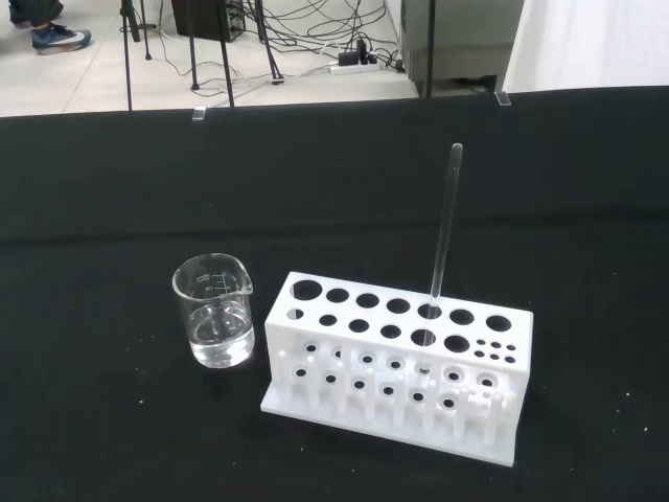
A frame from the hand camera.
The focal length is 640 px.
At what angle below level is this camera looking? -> about 40°
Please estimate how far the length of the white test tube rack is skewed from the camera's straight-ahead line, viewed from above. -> about 72°
